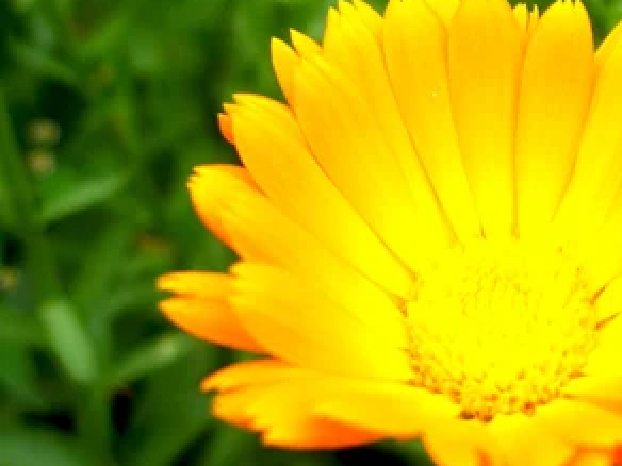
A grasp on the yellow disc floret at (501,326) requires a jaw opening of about 0.018 m.
